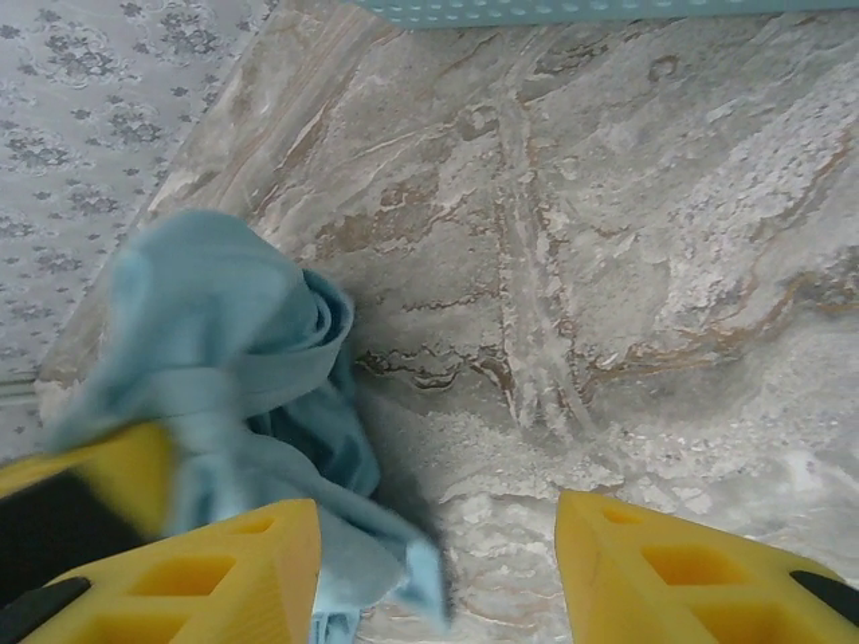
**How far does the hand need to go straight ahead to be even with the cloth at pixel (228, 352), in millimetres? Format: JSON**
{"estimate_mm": 139}

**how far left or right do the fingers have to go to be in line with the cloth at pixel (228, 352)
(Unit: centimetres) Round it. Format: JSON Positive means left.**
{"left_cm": 9}

